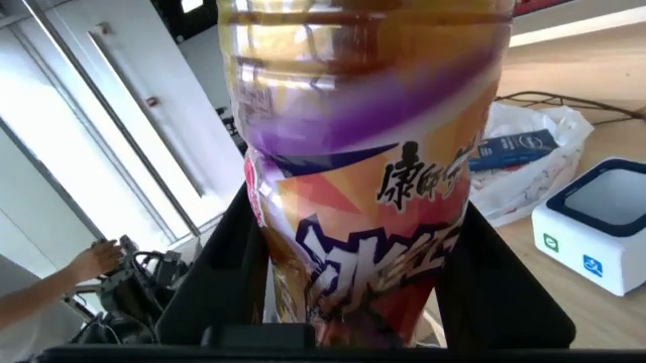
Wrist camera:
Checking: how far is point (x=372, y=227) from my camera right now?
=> approx. 0.074m
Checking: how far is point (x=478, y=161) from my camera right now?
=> approx. 0.578m
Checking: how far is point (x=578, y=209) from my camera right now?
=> approx. 0.322m
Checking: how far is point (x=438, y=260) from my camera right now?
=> approx. 0.088m
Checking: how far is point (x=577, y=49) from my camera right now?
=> approx. 0.617m
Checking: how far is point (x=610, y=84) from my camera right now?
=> approx. 0.597m
